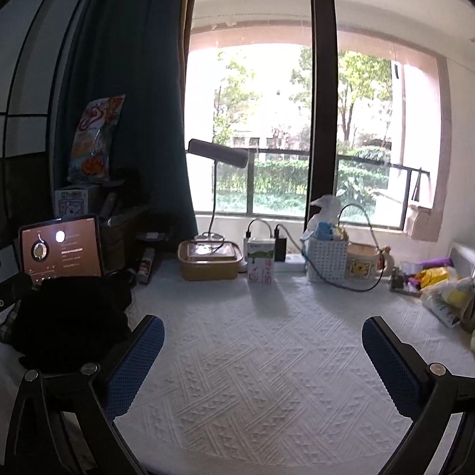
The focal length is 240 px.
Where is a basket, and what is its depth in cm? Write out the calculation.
Position in the image: (326, 254)
Edge pixels: (308, 259), (346, 262)
Apparent span = sqrt((346 - 308)^2 + (262 - 259)^2) = 38 px
True span: about 9.7 cm
Depth = focal length * true span / apparent span = 240 * 9.7 / 38 = 61.3 cm
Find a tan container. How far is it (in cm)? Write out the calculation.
Position in the image: (202, 263)
Edge pixels: (180, 260), (241, 260)
Apparent span = 241 - 180 = 61 px
True span: about 14.9 cm
Depth = focal length * true span / apparent span = 240 * 14.9 / 61 = 58.6 cm
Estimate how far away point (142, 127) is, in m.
0.598
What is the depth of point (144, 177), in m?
0.653
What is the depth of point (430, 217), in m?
1.833
